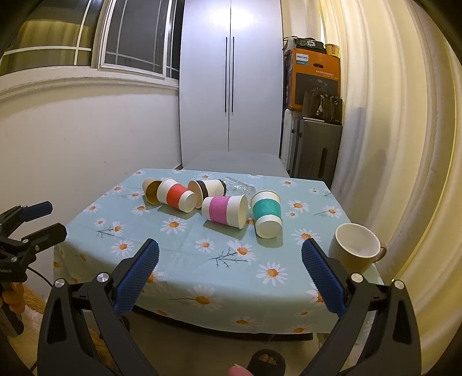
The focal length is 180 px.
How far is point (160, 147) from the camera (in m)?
1.430
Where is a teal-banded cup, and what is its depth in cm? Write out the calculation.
Position in the image: (265, 202)
Opposite edges: (253, 215), (281, 213)
Span in the image = √((281 - 253)² + (215 - 213)²) = 28 px
Real span ≈ 5.9 cm
Distance = focal length × real span / span in the image = 180 × 5.9 / 28 = 37.9 cm
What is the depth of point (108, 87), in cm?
69.5
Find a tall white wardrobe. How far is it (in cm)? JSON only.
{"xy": [231, 69], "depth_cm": 136.0}
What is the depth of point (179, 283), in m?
0.258
